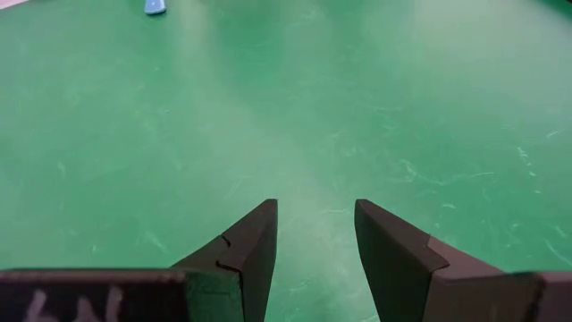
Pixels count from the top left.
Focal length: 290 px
From the camera, how far is the spot at x=441, y=211? A rough figure will do.
7 in
What depth would a depth sensor at the camera report for the spot at x=43, y=178? A rough figure will do.
8 in
Is the spot at x=151, y=15 at less than 5 in from the camera?
No
The spot at x=143, y=81 is how far from the camera? A rough figure will do.
10 in
What's the distance to the spot at x=274, y=148 from the camera position? A rough figure will do.
8 in
Estimate the camera's range to the spot at x=132, y=188. A rough figure will do.
8 in
